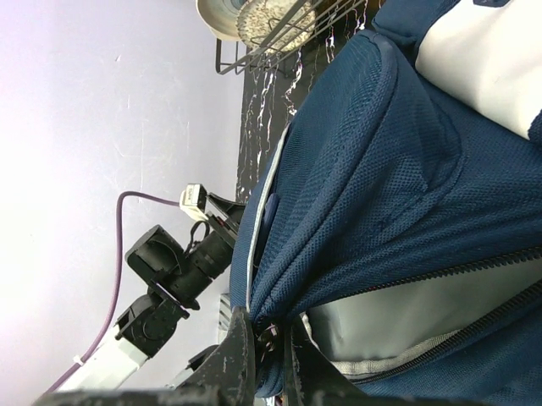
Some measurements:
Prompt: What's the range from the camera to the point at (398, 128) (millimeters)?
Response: 111 millimeters

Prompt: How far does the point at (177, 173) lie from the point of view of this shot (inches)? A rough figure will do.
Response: 30 inches

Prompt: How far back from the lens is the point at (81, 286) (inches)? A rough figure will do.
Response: 29 inches

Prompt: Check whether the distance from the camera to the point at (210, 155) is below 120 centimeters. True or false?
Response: True

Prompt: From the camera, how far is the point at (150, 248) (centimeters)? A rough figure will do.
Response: 44 centimeters

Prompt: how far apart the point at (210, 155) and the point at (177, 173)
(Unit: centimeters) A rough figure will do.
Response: 9 centimeters

